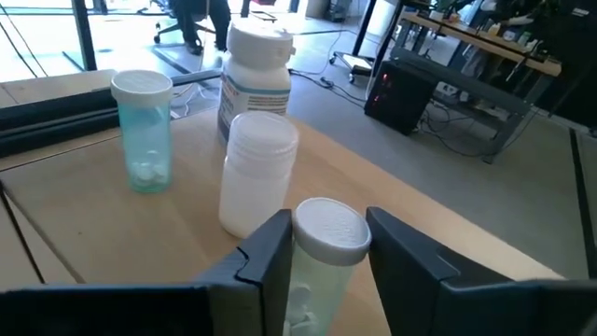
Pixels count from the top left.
Going by the hand-eye camera, the hand must shift toward the white bottle at x=256, y=76 up.
In the gripper's forward direction, the gap from the tips to the white bottle at x=256, y=76 measures nine centimetres.
